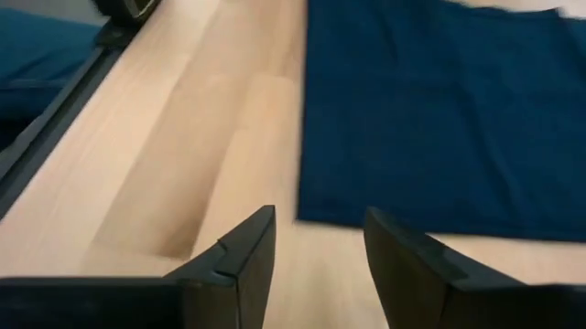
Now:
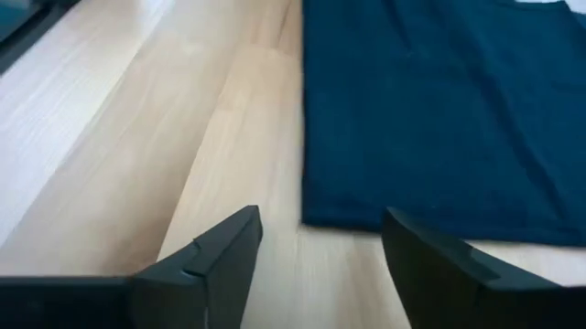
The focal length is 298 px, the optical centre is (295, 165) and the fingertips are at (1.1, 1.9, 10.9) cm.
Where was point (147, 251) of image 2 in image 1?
[187, 241]
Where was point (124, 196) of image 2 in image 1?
[170, 198]
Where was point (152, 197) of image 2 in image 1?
[189, 200]
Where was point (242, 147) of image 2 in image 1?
[255, 158]
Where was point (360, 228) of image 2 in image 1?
[344, 224]
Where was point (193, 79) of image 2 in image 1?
[219, 105]
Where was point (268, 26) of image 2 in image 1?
[277, 56]
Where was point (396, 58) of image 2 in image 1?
[385, 77]
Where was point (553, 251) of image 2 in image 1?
[503, 242]
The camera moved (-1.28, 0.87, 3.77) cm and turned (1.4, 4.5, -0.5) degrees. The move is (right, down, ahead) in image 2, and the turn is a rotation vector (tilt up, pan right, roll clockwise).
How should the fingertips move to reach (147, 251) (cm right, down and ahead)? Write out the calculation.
In image 1: (187, 241)
Lens distortion: small, but there's too little parallax to triangulate reliably
Depth ≈ 10.1 cm
Right of the camera = (x - centre x) · depth / focal length = (147 - 295) · 10.1 / 298 = -5.0 cm
Down from the camera = (y - centre y) · depth / focal length = (251 - 165) · 10.1 / 298 = 2.9 cm
Offset = (right, down, depth) - fingertips = (-5.0, 2.9, 10.1) - (1.1, 1.9, 10.9) = (-6.1, 1.0, -0.8) cm
Between the fingers? no
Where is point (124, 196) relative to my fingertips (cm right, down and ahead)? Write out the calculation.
In image 1: (170, 198)
Lens distortion: small
With the camera's turn undone = (170, 198) rotated by (-1.4, -4.5, 0.5) degrees = (141, 206)
Shift in x = 141 - 124 = 17 px
Pixels from centre = 141 - 295 = -154 px
Depth = (focal length · move right - pixels from centre · move ahead) / shift = (298 · (-1.28) - (-154) · 3.77) / 17 = (-381.44 - (-580.58)) / 17 = 199.14 / 17 = 11.7 cm
Right of the camera = (x - centre x) · depth / focal length = (124 - 295) · 11.7 / 298 = -6.7 cm
Down from the camera = (y - centre y) · depth / focal length = (196 - 165) · 11.7 / 298 = 1.2 cm
Offset = (right, down, depth) - fingertips = (-6.7, 1.2, 11.7) - (1.1, 1.9, 10.9) = (-7.8, -0.7, 0.8) cm
Between the fingers? no
